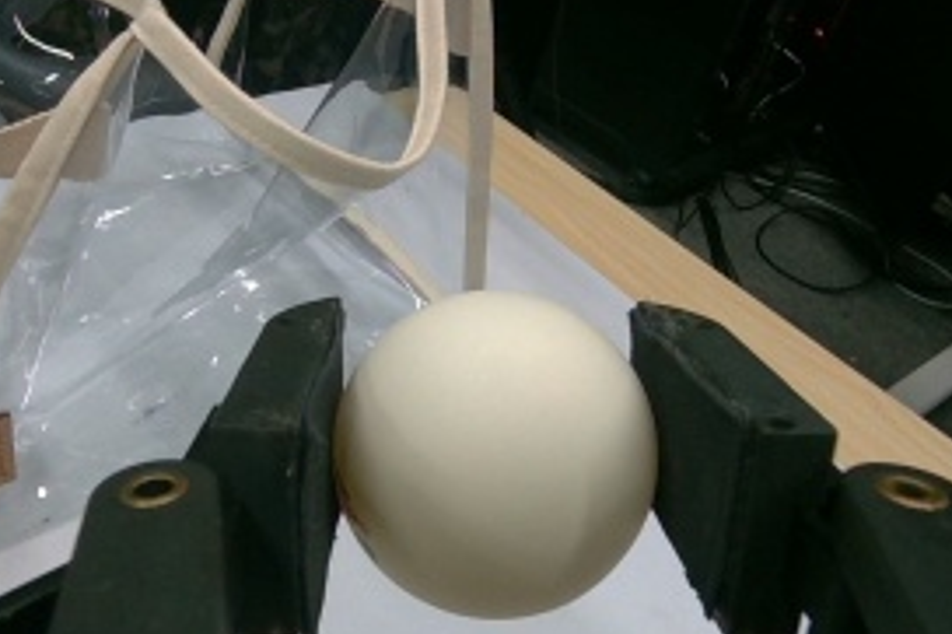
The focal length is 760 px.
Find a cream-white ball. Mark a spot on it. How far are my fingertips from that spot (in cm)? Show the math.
Where the fingertips would meet: pixel (485, 362), depth ~ 11.2 cm
Cream-white ball: pixel (491, 450), depth ~ 8.2 cm
Ahead = object depth - fingertip depth = 8.2 - 11.2 = -3.0 cm
Right of the fingertips ~ -0.2 cm
Down from the fingertips ~ 0.8 cm
Total distance = sqrt(ahead**2 + right**2 + down**2) = sqrt((-3.0)**2 + (-0.2)**2 + 0.8**2) = 3.1 cm
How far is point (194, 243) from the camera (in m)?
0.428
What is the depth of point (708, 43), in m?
1.442
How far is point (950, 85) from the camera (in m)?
1.360
